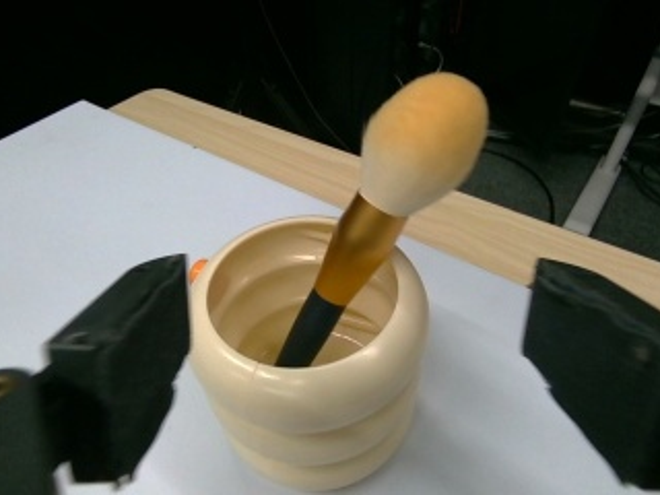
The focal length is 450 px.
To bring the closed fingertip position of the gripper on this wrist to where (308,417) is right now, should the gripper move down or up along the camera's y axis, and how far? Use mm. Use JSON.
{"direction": "down", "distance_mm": 52}

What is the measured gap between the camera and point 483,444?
0.224 metres

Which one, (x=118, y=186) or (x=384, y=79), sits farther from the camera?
(x=384, y=79)

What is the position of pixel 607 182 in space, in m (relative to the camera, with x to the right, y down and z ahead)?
(0.783, -0.184, 1.289)

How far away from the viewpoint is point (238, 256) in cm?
20.2

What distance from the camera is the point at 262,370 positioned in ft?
0.510

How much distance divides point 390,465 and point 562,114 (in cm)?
124.7

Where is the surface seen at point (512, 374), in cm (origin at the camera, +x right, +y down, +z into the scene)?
(10.0, 7.0, 25.0)

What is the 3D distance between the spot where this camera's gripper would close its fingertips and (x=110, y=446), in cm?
6.4

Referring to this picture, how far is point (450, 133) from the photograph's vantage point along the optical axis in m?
0.144

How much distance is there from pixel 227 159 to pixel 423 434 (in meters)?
0.323

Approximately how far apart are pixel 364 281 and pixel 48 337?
22.4 centimetres

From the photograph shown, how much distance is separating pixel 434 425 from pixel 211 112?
0.429m

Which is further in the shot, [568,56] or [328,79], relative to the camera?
[328,79]

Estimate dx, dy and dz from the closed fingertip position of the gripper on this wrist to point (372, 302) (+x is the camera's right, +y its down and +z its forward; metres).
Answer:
(0.017, 0.019, 0.117)

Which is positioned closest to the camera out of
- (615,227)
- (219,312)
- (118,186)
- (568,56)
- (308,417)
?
(308,417)

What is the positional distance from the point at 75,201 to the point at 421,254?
299mm

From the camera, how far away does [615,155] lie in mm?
1286

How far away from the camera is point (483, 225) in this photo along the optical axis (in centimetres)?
36.6

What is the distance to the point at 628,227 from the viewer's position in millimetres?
1196

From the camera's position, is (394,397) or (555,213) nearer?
(394,397)

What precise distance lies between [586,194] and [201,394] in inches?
51.10

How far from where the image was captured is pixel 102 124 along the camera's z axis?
1.563ft

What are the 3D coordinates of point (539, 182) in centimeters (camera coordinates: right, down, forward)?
(62.2, -19.3, 135.4)

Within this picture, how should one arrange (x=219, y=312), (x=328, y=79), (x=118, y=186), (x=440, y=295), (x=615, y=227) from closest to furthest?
(x=219, y=312), (x=440, y=295), (x=118, y=186), (x=615, y=227), (x=328, y=79)

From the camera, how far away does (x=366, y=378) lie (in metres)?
0.157

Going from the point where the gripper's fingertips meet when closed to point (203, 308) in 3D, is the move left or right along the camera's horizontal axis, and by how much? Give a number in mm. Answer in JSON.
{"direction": "left", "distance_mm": 54}
